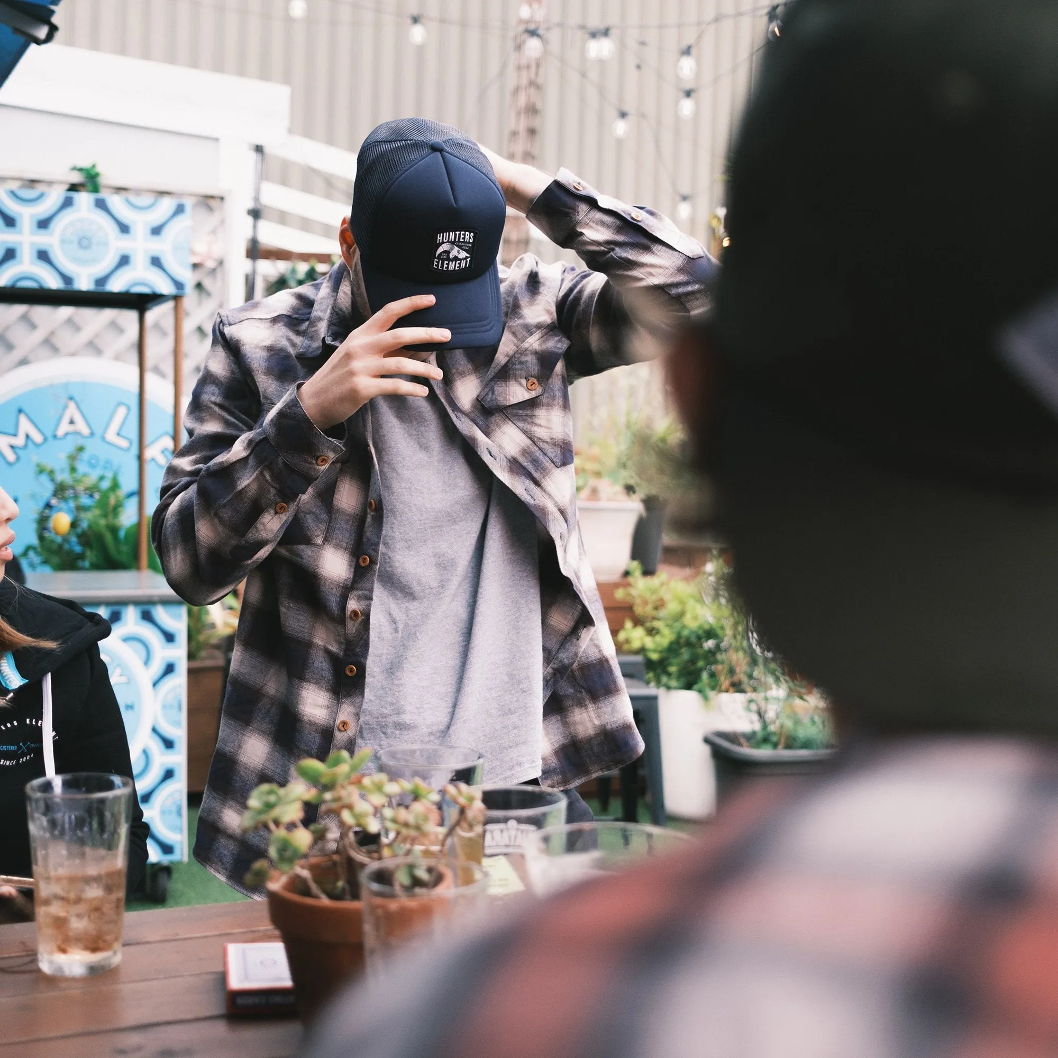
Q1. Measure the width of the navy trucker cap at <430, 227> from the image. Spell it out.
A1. fifteen centimetres

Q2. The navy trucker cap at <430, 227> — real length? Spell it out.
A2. twenty-four centimetres

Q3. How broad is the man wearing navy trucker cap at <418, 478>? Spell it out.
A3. forty-two centimetres

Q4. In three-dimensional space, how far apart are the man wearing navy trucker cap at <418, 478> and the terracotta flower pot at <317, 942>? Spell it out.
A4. sixty-five centimetres

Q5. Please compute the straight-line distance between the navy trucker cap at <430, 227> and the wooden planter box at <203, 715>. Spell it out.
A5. two hundred forty-seven centimetres

